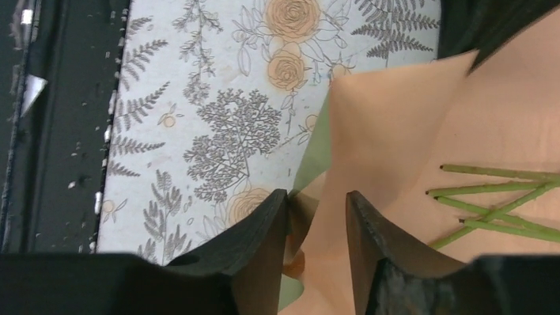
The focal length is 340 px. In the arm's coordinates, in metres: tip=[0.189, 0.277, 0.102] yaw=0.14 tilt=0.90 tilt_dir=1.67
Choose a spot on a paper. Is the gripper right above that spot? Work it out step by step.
Paper: pixel (550, 102)
Where the gripper would land: (310, 184)
Error right in the image ≈ 0.179 m
Error up in the image ≈ 0.060 m
Image right, in the arm's axes = (cos(yaw), sin(yaw)) = (cos(0.14), sin(0.14)) = (0.990, 0.140)
Image up, in the arm's axes = (-sin(yaw), cos(yaw)) = (-0.140, 0.990)
Move = error right × image right + error up × image up = 0.179 × (0.990, 0.140) + 0.060 × (-0.140, 0.990) = (0.169, 0.084) m
Target = tip + move = (0.189, 0.277) + (0.169, 0.084) = (0.358, 0.361) m
Length of the move = √(0.169² + 0.084²) = 0.189 m
Lined up (within 0.02 m)? 0.189 ≥ 0.02, so no
